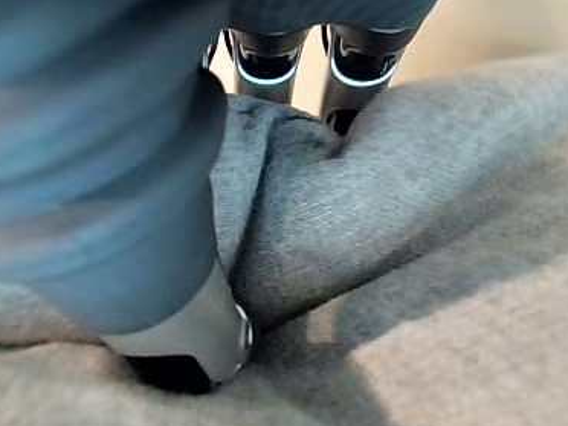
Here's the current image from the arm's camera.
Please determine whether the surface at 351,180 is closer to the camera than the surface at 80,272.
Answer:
no
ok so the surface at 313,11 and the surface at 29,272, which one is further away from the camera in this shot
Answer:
the surface at 313,11
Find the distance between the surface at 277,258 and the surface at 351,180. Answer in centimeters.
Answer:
~2.1 cm
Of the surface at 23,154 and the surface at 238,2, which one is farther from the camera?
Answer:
the surface at 238,2
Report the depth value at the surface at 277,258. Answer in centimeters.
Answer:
~9.2 cm
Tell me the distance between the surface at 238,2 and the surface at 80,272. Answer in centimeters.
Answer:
~5.7 cm
